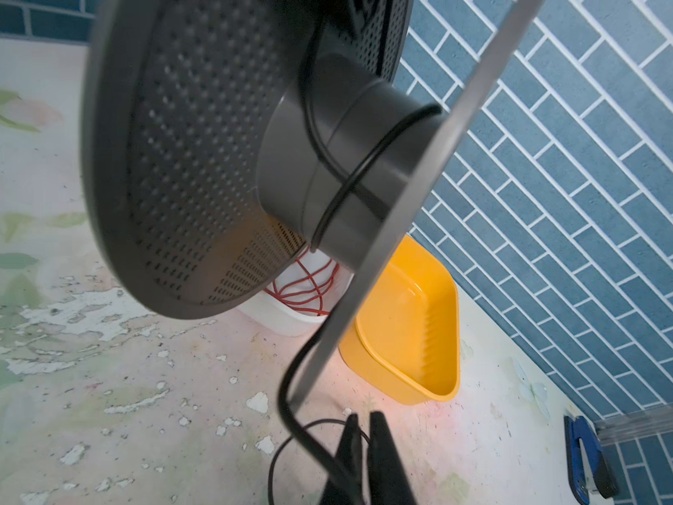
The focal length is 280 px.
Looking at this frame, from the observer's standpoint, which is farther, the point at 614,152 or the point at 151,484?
the point at 614,152

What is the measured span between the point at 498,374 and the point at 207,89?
599 mm

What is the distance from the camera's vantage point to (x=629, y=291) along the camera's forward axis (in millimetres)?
492

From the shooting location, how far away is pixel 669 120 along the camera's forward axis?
388 mm

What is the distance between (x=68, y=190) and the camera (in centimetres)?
30.9

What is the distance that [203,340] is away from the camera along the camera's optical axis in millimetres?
287

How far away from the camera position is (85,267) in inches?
10.83

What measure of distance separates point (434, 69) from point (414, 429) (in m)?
0.556

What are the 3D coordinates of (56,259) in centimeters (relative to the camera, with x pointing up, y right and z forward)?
(-0.6, -24.0, 26.8)

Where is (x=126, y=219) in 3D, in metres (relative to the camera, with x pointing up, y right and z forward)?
(0.008, -0.055, 0.081)

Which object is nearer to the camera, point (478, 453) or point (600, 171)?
point (478, 453)

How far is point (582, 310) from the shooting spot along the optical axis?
54.4 centimetres

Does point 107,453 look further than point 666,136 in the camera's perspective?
No

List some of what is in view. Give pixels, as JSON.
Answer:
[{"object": "cable", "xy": [353, 175]}]

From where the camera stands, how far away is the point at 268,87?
9.6 cm

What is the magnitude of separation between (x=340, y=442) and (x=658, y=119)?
0.625 m

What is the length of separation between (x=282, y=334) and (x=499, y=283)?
1.697ft

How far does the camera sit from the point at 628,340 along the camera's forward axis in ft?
1.715
